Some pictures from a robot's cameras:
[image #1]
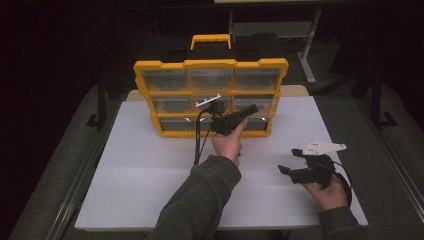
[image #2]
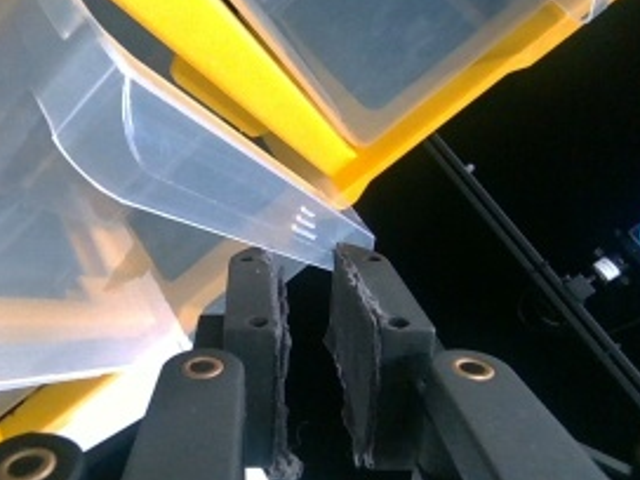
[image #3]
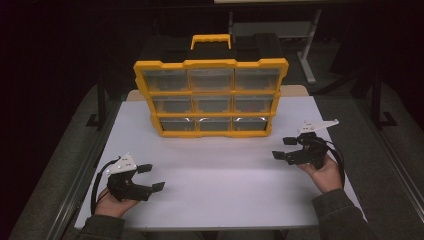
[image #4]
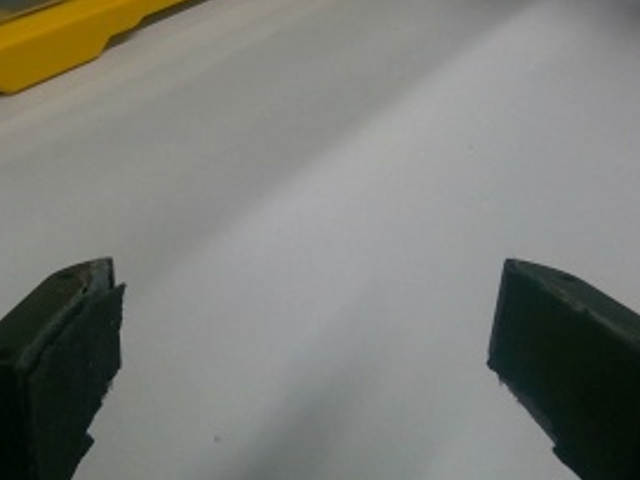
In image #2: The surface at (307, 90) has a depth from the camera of 13.1 cm.
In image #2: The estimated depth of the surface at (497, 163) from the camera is 123.5 cm.
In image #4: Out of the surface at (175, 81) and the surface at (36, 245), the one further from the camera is the surface at (175, 81).
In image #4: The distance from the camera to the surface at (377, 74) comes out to 29.0 cm.
